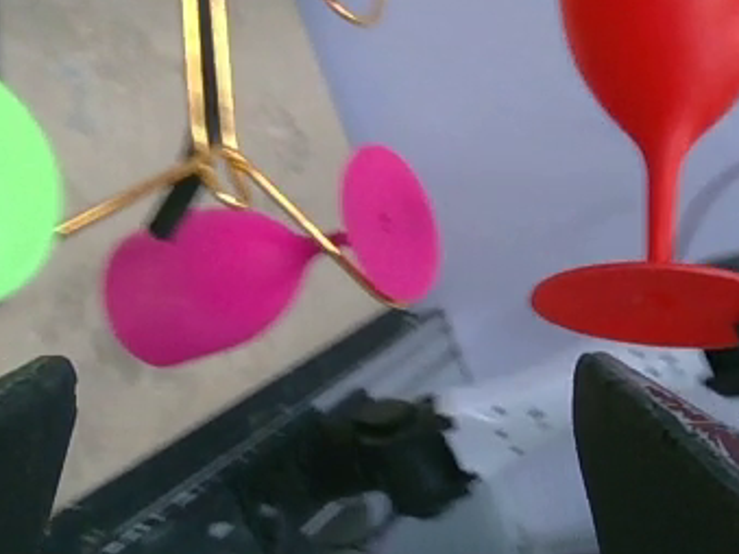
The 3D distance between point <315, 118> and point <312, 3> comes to 15.2 cm.
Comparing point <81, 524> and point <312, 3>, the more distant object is point <312, 3>.
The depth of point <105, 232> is 63.2 cm.
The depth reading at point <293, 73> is 88.4 cm.
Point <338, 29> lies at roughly 94.9 cm from the camera.
